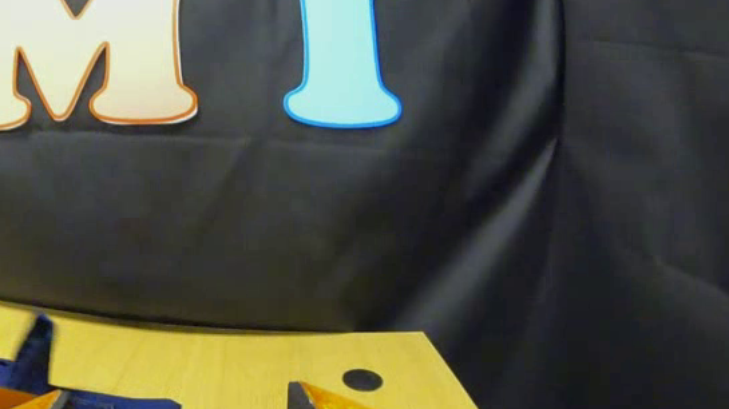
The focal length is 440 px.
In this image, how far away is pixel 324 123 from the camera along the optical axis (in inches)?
23.99

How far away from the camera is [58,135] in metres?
0.490

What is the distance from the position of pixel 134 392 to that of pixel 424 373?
1.370ft

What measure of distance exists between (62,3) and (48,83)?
0.512ft

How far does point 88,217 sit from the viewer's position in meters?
0.527

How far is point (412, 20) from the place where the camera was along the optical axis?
0.643 m

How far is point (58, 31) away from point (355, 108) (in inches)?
18.47

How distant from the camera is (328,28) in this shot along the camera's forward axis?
23.52 inches

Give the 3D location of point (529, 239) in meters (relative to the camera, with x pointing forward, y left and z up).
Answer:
(0.827, -0.345, -0.074)

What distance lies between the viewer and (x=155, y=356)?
52.2cm

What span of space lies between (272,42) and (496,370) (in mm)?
864

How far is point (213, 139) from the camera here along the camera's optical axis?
56.6 centimetres

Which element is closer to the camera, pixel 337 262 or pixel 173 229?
pixel 173 229

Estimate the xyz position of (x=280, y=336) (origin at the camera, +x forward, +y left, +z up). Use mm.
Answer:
(665, 127, -245)

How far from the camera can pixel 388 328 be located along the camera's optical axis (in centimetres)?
75.0

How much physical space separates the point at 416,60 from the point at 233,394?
0.605 m

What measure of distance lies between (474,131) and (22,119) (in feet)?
2.378

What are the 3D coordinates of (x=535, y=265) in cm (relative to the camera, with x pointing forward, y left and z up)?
(84.8, -37.5, -13.3)

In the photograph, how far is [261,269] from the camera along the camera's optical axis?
626 mm

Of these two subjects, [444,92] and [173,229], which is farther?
[444,92]

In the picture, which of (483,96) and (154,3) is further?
(483,96)
